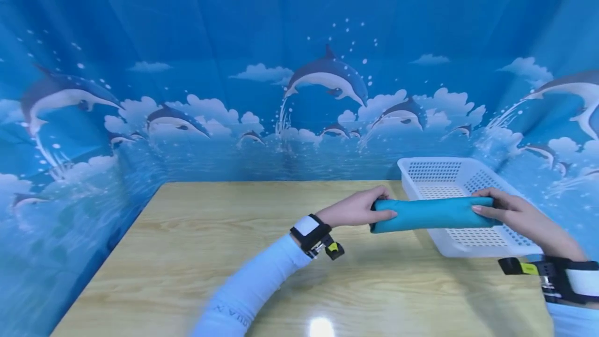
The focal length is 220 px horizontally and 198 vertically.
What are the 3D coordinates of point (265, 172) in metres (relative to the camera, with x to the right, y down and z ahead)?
(-0.115, 0.014, 0.732)

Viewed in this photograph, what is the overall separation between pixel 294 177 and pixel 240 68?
402 mm

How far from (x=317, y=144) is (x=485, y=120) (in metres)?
0.465

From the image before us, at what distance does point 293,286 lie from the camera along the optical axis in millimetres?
478

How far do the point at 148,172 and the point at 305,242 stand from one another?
57.9 centimetres

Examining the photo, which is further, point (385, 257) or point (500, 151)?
point (500, 151)

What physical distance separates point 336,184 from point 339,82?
0.367 meters

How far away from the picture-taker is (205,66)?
17.95 inches

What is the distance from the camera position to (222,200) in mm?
683

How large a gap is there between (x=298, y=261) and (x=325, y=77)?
41.1 centimetres

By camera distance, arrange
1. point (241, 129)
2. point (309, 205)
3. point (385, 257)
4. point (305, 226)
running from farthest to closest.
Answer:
1. point (309, 205)
2. point (241, 129)
3. point (385, 257)
4. point (305, 226)

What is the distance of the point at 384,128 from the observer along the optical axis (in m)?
0.601

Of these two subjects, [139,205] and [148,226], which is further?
[139,205]

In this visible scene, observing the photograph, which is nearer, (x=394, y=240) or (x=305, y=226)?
(x=305, y=226)

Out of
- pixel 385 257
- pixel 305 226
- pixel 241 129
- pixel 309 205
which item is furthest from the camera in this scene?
pixel 309 205

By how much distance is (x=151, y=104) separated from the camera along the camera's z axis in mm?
524

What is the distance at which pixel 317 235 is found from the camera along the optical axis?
0.367 metres

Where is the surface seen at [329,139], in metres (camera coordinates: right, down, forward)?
(0.081, -0.088, 0.612)

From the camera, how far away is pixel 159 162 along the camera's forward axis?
67.8 centimetres

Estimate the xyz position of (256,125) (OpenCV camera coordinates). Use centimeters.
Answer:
(-11.4, -12.3, 57.8)

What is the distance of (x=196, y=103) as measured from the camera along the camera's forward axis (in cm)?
52.5

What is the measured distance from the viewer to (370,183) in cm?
74.9

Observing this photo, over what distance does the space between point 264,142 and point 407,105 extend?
0.388 meters
